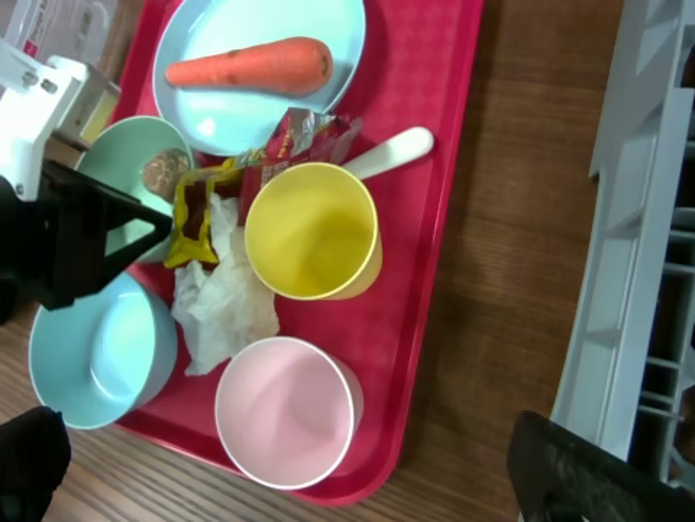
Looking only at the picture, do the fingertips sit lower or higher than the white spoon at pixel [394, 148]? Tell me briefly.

The fingertips are lower in the picture.

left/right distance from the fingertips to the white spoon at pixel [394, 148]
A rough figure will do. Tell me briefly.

Around 8 centimetres to the right.

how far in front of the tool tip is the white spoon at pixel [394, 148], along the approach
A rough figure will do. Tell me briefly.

26 centimetres.

